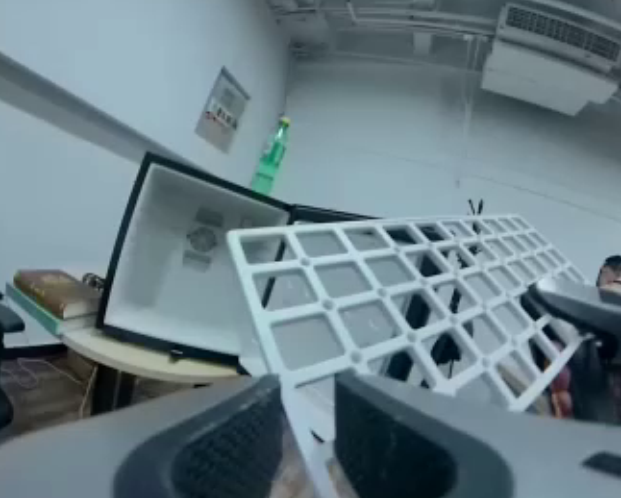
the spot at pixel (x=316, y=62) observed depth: 2.5 m
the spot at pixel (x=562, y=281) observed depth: 0.2 m
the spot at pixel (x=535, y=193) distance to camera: 1.9 m
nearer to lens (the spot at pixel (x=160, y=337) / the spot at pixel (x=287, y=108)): the spot at pixel (x=160, y=337)
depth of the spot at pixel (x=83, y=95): 1.1 m
